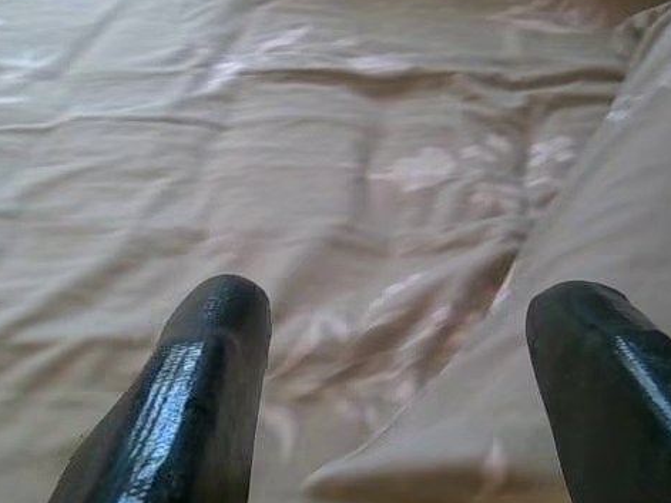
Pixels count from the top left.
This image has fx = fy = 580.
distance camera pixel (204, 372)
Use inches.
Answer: Pixel (204, 372) sits about 2.7 inches away.
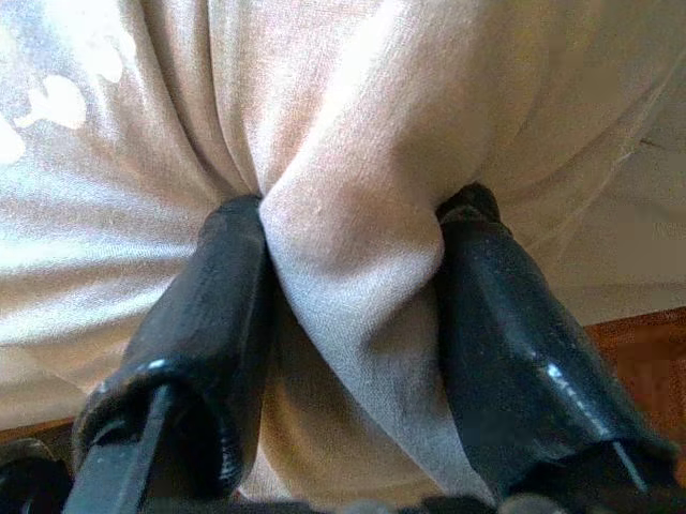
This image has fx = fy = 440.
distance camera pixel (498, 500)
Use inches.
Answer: Pixel (498, 500) sits about 2.4 inches away.
